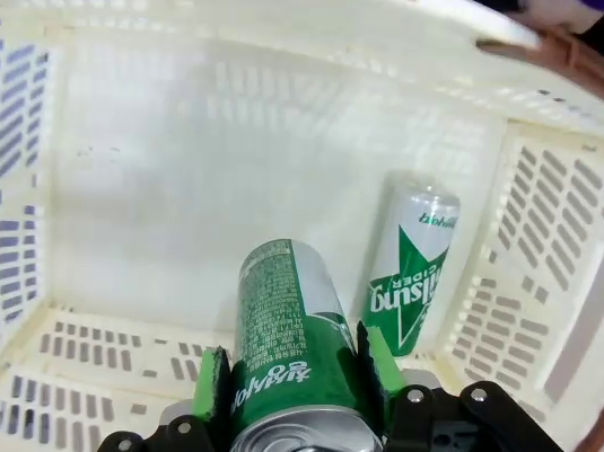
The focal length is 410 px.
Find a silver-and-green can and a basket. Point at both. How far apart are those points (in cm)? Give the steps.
Silver-and-green can: pixel (422, 216), depth: about 27.1 cm
Basket: pixel (127, 129), depth: about 28.3 cm
Offset in the image plane: about 22.3 cm
Depth offset = 28.3 - 27.1 = 1.2 cm
Straight-line distance = sqrt(offset in the image plane^2 + depth offset^2) = sqrt(22.3^2 + 1.2^2) = 22.3 cm
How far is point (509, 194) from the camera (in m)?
0.294
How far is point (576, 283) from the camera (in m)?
0.210
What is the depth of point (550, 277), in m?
0.235
